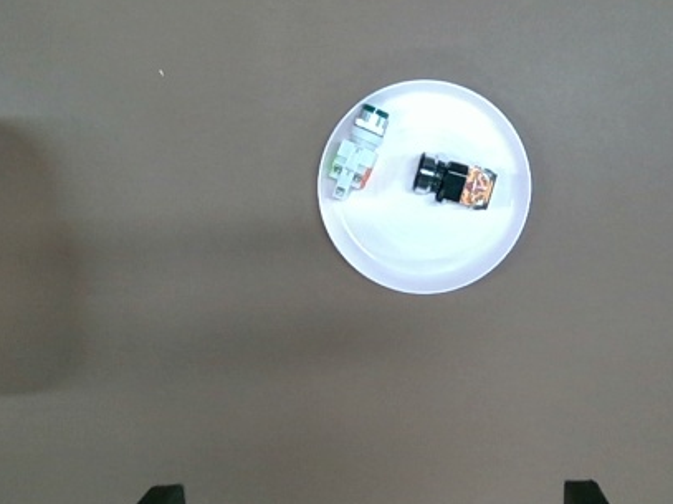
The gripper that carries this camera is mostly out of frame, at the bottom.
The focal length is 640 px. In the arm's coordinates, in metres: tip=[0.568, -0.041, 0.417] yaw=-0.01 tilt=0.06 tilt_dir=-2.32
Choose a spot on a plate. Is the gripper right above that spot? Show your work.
Plate: pixel (407, 242)
Where the gripper would land: (418, 254)
Gap right in the picture ≈ -0.010 m
Gap up in the picture ≈ 0.011 m
Picture right, in the arm's axes = (cos(yaw), sin(yaw)) = (cos(-0.01), sin(-0.01)) = (1.000, -0.010)
Picture up, in the arm's axes = (-sin(yaw), cos(yaw)) = (0.010, 1.000)
Move = gap right × picture right + gap up × picture up = -0.010 × (1.000, -0.010) + 0.011 × (0.010, 1.000) = (-0.010, 0.011) m
Target = tip + move = (0.568, -0.041) + (-0.010, 0.011) = (0.558, -0.030) m
Length of the move = √((-0.010)² + 0.011²) = 0.015 m
Lined up (within 0.02 m)? 0.015 < 0.02, so yes
